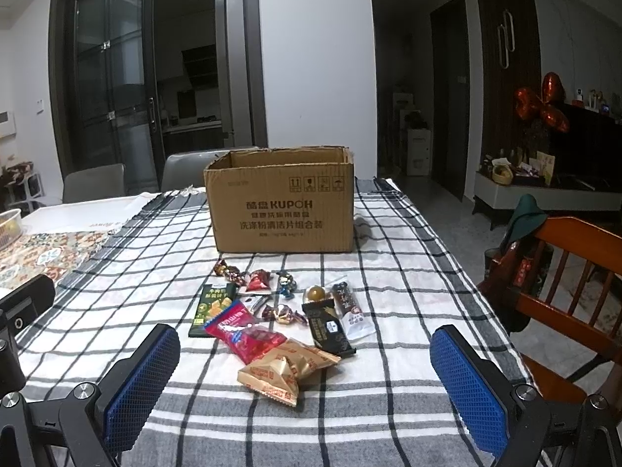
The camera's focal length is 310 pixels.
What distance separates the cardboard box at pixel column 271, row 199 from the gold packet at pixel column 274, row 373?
11 inches
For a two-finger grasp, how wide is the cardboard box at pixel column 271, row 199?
9 inches
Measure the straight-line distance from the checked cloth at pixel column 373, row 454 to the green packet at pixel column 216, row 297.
10 inches
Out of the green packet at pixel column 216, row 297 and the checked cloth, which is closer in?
The checked cloth
